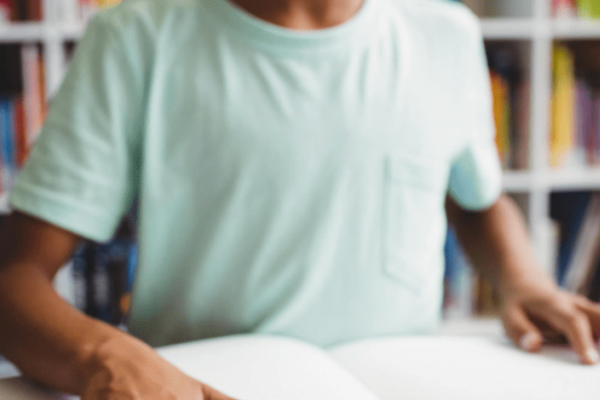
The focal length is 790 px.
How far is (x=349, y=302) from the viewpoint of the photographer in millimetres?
870

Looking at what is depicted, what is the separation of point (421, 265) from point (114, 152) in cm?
38

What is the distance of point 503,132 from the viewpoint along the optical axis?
2.34 meters

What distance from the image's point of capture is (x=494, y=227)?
1015 mm

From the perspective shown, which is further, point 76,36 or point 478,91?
point 76,36

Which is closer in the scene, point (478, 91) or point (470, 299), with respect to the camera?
point (478, 91)

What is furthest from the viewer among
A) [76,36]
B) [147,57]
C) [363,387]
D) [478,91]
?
[76,36]

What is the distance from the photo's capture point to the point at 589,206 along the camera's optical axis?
2433 mm

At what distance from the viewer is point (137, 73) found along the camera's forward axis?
81 cm

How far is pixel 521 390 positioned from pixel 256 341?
22cm

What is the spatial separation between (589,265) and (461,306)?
451mm

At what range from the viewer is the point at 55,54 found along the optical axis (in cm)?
206

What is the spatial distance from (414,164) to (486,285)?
1603 millimetres

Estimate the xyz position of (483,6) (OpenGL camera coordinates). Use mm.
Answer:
(582, 614, -2540)

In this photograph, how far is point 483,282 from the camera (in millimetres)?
2407

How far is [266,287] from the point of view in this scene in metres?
0.84

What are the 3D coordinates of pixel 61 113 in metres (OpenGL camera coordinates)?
(-0.24, 0.09, -0.78)

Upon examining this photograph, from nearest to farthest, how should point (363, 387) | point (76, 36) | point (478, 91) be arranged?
point (363, 387), point (478, 91), point (76, 36)

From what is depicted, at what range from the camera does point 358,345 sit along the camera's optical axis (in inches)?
29.7

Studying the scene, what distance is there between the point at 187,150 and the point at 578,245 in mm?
1885

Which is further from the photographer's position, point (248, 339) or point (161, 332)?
point (161, 332)

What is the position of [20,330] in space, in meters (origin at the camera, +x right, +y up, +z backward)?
(-0.23, -0.11, -0.64)

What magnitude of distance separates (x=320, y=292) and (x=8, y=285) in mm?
329
